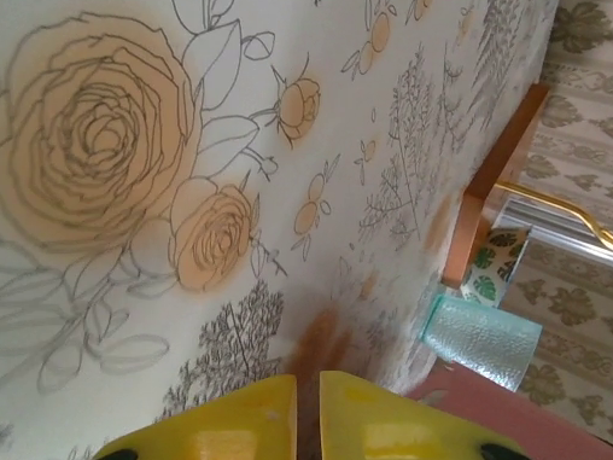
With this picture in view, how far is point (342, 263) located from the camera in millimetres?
195

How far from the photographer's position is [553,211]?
81.1cm

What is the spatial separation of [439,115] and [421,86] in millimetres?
45

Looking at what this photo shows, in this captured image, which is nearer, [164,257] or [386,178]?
[164,257]

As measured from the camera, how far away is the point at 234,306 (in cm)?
13.1

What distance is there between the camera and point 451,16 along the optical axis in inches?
7.66

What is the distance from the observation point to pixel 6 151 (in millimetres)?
62

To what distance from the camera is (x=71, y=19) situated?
2.45 inches

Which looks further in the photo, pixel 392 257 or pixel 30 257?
pixel 392 257

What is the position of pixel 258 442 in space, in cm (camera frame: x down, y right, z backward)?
(3.2, -0.7, -7.0)

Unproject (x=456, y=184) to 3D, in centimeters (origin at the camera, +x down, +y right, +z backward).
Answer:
(-3.3, 10.9, -34.3)

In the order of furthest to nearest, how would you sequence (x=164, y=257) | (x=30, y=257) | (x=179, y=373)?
(x=179, y=373), (x=164, y=257), (x=30, y=257)

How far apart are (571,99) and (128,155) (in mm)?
617

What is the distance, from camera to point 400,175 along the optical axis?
217mm

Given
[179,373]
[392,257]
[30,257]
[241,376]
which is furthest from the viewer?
[392,257]

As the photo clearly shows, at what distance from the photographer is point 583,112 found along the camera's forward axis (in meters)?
0.58

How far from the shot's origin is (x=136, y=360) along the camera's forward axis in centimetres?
10.3

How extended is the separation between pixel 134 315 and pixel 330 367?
15.9 cm

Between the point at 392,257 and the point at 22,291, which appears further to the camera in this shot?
the point at 392,257

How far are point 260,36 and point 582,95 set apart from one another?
1.900 ft

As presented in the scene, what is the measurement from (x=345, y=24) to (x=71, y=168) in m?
0.08

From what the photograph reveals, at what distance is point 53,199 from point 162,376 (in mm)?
59

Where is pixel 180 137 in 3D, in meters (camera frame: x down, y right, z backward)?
(-0.018, -0.024, -0.088)
